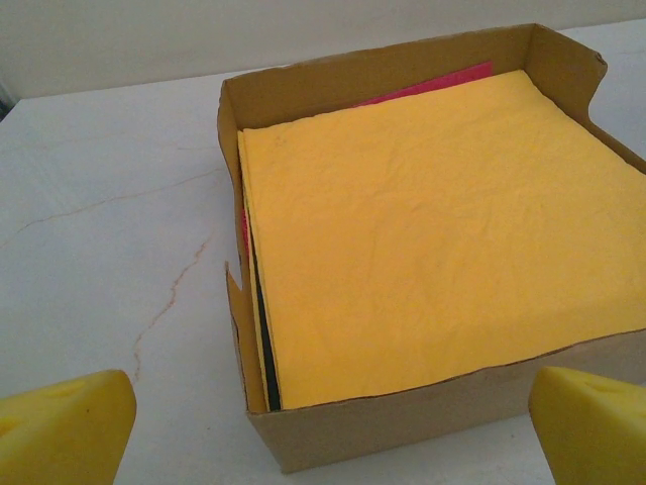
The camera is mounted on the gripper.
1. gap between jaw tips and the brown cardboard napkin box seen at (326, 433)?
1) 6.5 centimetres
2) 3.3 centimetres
2
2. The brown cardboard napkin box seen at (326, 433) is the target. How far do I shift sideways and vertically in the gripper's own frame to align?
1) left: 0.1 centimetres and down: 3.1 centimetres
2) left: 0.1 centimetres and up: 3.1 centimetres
1
